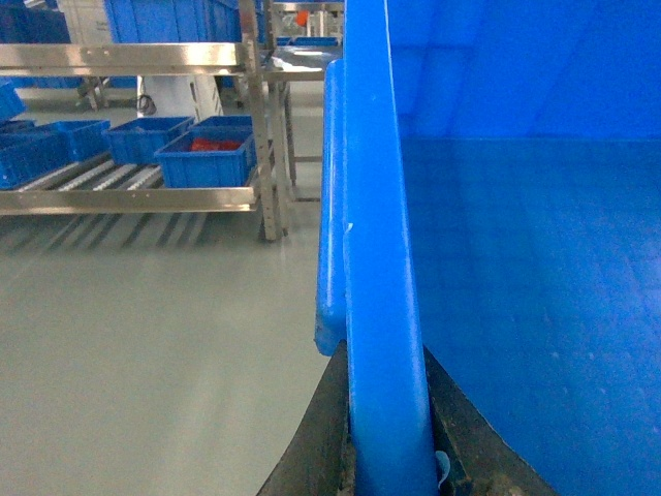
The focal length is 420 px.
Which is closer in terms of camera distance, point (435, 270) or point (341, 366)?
point (341, 366)

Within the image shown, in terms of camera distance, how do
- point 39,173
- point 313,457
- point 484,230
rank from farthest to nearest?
point 39,173
point 484,230
point 313,457

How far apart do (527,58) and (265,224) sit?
173.5cm

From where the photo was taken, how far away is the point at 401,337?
8.2 centimetres

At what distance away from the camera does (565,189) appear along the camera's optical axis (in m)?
0.311

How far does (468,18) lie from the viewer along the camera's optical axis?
0.740ft

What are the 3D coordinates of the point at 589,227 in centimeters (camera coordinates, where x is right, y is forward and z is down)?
(17.5, 29.5, -2.1)

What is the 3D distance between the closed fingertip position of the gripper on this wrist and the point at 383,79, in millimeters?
81

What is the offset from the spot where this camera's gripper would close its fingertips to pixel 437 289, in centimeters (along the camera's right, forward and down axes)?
(5.3, 17.0, -0.1)

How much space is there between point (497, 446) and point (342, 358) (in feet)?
0.113

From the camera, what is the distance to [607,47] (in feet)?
0.819

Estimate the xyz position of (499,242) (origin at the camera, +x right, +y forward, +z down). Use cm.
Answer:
(10.9, 28.9, -1.0)

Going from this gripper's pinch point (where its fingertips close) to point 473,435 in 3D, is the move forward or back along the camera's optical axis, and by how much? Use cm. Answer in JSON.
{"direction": "back", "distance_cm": 3.0}

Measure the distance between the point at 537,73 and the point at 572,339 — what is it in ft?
0.559

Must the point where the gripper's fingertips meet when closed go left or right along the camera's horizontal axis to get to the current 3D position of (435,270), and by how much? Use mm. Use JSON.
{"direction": "right", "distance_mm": 53}

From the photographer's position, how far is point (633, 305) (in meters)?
0.267

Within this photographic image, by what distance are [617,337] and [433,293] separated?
11.4cm

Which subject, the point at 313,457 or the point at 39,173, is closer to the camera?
the point at 313,457

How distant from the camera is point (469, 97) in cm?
28.9

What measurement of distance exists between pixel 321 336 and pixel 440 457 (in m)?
0.041

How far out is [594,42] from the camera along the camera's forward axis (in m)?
0.247

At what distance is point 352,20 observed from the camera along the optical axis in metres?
0.145

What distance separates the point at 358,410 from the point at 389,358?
0.038 ft

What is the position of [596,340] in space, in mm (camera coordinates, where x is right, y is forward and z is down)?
(156, 254, 51)

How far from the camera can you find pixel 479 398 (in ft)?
0.774

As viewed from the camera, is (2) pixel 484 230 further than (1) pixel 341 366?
Yes

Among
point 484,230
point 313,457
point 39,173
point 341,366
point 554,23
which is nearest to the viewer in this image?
point 313,457
